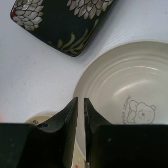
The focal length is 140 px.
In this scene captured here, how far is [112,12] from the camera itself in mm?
224

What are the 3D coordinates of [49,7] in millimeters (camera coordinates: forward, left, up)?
(267, 66, 148)

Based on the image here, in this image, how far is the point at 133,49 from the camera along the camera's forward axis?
194 mm

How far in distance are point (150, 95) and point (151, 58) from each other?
0.053 m

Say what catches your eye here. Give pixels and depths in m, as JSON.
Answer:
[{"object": "cream-white plate", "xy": [142, 80], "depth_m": 0.196}]

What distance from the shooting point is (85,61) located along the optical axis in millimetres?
237

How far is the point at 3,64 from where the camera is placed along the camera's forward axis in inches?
12.58

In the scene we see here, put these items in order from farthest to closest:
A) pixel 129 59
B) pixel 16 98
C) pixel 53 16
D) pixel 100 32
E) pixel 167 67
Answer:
pixel 16 98, pixel 53 16, pixel 100 32, pixel 129 59, pixel 167 67

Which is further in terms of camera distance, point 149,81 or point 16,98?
point 16,98

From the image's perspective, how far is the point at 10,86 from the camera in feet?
0.997

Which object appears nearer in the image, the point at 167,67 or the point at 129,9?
the point at 167,67

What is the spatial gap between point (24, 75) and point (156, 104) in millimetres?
252

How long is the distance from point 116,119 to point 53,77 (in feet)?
0.449

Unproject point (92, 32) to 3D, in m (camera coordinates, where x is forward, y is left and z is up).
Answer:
(0.208, -0.012, 0.079)

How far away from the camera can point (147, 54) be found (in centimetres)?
19.5

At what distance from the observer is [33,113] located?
0.273 m

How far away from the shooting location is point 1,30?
0.332 m

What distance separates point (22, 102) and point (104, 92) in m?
0.177
